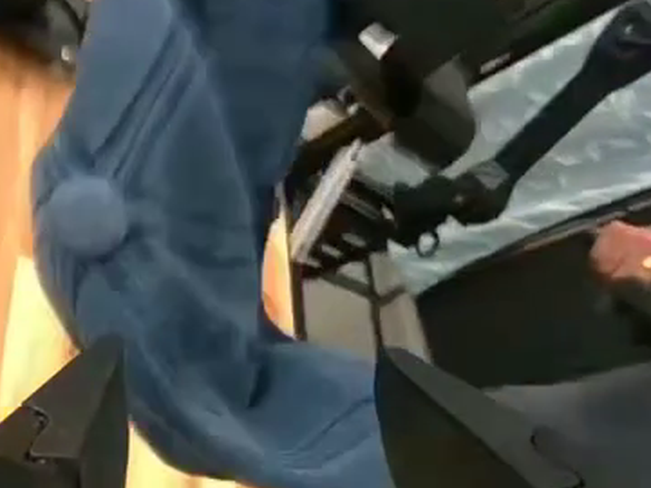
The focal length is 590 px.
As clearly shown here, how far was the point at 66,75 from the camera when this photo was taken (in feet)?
1.640

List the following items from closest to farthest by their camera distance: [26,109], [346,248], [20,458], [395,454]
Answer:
1. [20,458]
2. [395,454]
3. [26,109]
4. [346,248]

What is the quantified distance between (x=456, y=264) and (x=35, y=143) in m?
1.771

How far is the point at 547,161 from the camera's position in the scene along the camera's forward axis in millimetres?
1896

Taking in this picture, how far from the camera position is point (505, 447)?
7.5 centimetres

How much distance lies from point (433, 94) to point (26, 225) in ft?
1.056

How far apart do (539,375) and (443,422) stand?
81.86 inches

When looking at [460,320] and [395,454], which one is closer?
[395,454]

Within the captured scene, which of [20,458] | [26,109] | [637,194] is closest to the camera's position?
[20,458]

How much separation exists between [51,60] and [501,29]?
0.431 m

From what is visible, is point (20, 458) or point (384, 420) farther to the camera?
point (384, 420)

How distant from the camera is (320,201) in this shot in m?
0.687

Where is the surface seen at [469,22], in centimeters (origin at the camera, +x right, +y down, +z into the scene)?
(4.3, -6.7, 19.0)

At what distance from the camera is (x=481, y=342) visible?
209.7 cm

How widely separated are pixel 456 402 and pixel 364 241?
700 mm

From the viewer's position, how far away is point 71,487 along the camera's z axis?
56 mm

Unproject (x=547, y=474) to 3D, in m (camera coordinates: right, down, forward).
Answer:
(0.025, 0.026, 0.068)

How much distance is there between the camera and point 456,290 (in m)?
2.143

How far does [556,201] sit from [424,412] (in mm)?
1967

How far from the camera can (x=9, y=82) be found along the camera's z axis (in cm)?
44.8

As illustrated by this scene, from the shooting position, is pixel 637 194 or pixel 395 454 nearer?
pixel 395 454

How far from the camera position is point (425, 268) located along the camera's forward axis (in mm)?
2122

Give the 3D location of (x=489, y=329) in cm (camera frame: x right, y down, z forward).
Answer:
(54.8, 29.6, 208.6)
